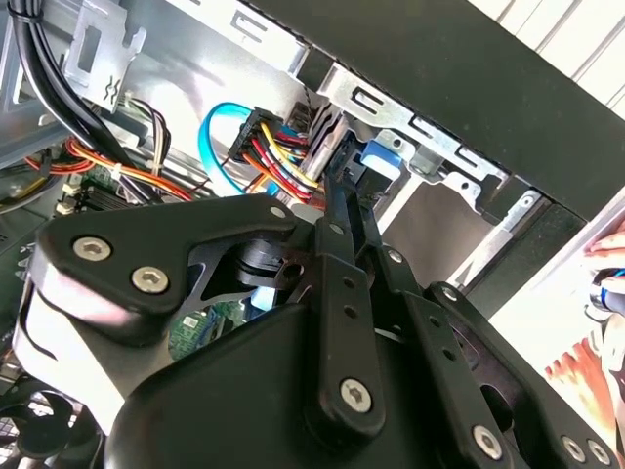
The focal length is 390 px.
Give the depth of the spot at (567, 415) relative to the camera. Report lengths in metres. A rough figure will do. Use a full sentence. Along the camera's viewing axis, the spot at (567, 415) is 0.09 m out.
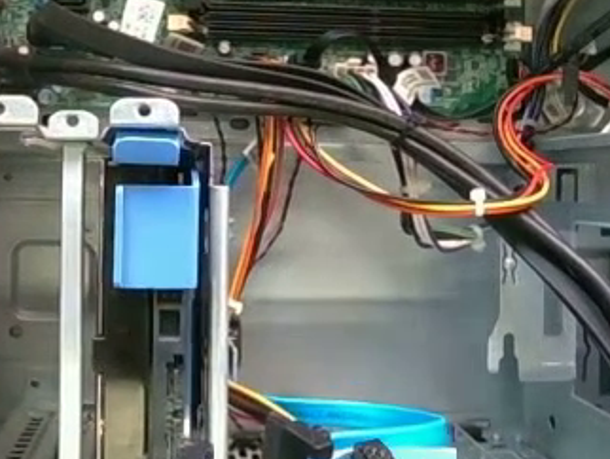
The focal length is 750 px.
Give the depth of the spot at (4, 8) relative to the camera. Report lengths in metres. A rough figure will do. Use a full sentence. Along the camera's viewing axis, the spot at (4, 8) is 0.31 m out.
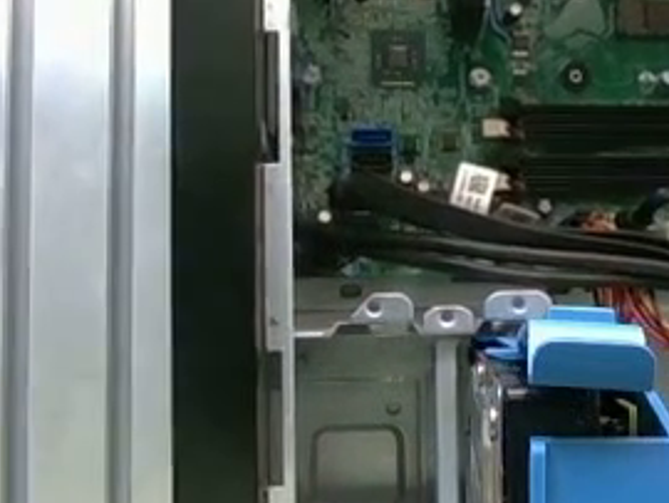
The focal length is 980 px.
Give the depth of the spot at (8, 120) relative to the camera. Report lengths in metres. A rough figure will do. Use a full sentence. Along the camera's viewing axis, the spot at (8, 120) is 0.42 m out.
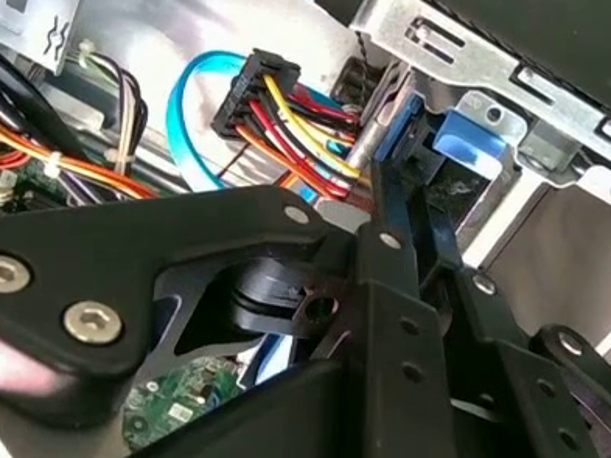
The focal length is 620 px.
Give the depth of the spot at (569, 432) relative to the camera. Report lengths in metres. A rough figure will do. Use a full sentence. Along the camera's viewing axis, the spot at (569, 432) is 0.08 m out.
